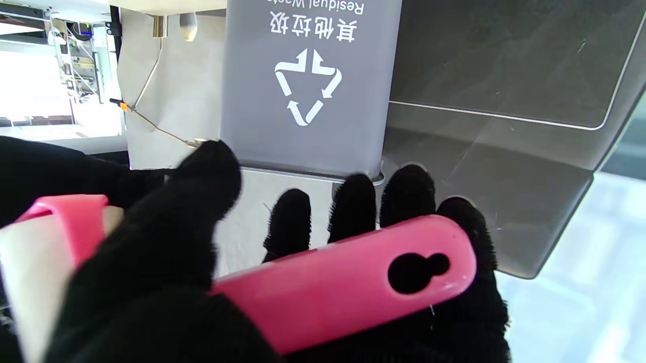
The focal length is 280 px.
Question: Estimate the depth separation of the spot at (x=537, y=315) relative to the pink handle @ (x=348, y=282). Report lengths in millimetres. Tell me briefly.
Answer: That's about 321 mm.

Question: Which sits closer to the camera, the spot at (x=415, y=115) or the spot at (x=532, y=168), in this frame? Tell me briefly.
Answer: It's the spot at (x=532, y=168).

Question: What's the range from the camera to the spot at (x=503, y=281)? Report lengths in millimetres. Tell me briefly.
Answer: The spot at (x=503, y=281) sits about 415 mm away.

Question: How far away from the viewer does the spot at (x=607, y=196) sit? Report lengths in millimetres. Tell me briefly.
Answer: 343 mm or so.

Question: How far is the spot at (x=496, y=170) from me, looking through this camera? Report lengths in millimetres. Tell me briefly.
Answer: 405 mm.

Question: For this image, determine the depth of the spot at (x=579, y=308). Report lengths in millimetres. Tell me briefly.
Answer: Roughly 365 mm from the viewpoint.

